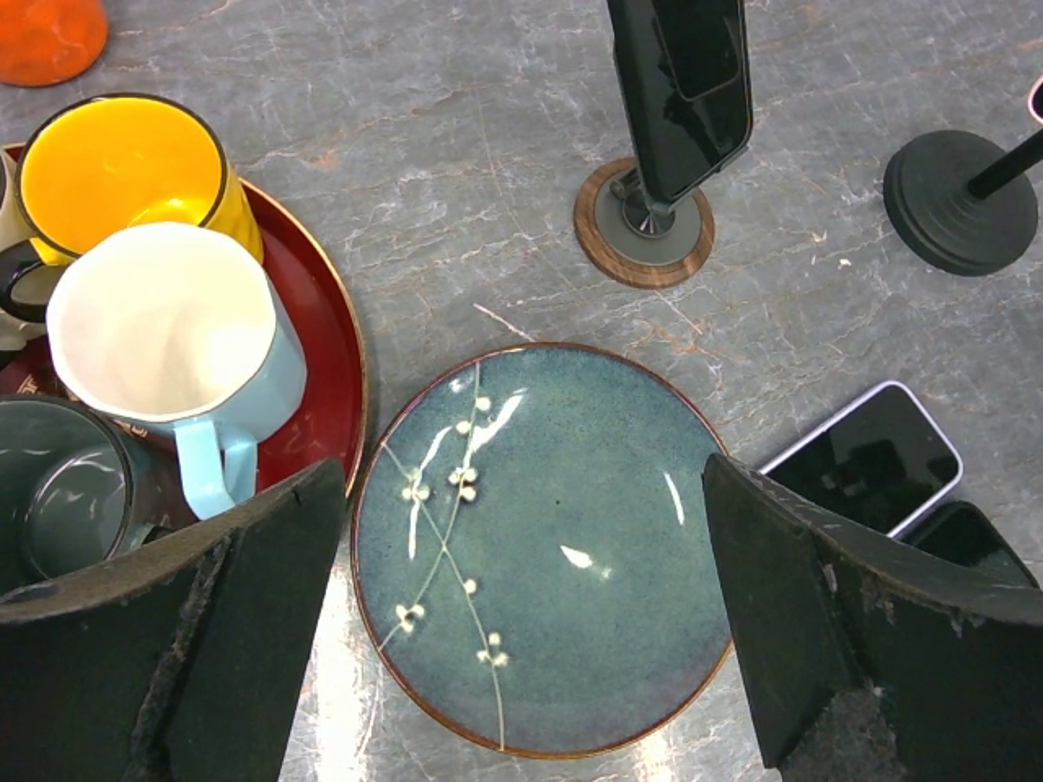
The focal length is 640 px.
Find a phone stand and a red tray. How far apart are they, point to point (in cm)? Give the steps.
Phone stand: pixel (646, 245), depth: about 40.5 cm
Red tray: pixel (328, 427), depth: about 34.9 cm
Offset in the image plane: about 21.5 cm
Depth offset = 40.5 - 34.9 = 5.6 cm
Distance = sqrt(offset in the image plane^2 + depth offset^2) = sqrt(21.5^2 + 5.6^2) = 22.2 cm
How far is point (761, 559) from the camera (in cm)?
11.3
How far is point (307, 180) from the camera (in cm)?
39.4
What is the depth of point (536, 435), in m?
0.362
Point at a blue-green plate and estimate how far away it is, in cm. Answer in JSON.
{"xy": [538, 590], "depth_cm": 34.2}
